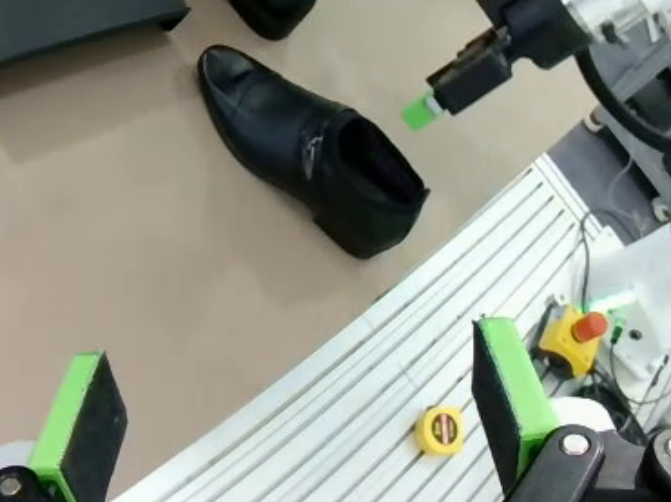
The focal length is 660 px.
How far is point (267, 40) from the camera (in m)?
0.75
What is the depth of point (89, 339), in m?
0.50
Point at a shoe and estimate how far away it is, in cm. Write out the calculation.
Location: (301, 142)
Edge pixels: (201, 55), (409, 228)
Span in the image = √((409 − 201)² + (228 − 55)²) = 271 px
Physical span ≈ 27.3 cm
Depth = focal length × physical span ÷ span in the image = 660 × 27.3 ÷ 271 = 66.5 cm
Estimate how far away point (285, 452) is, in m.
0.66
